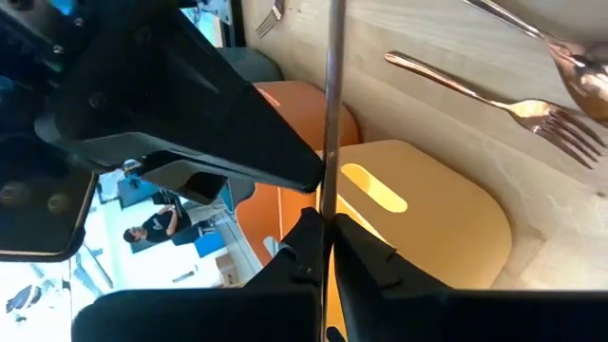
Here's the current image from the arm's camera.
the spot at pixel (x=241, y=269) vs the spot at pixel (x=236, y=33) nearer camera: the spot at pixel (x=236, y=33)
the spot at pixel (x=67, y=196) vs the spot at pixel (x=20, y=327) nearer camera: the spot at pixel (x=67, y=196)
the spot at pixel (x=294, y=90) vs the spot at pixel (x=421, y=186) nearer camera: the spot at pixel (x=421, y=186)
spatial distance the spot at pixel (x=236, y=33) to the spot at pixel (x=199, y=258): 390 centimetres
the spot at pixel (x=199, y=258) depth (from camera): 398 centimetres
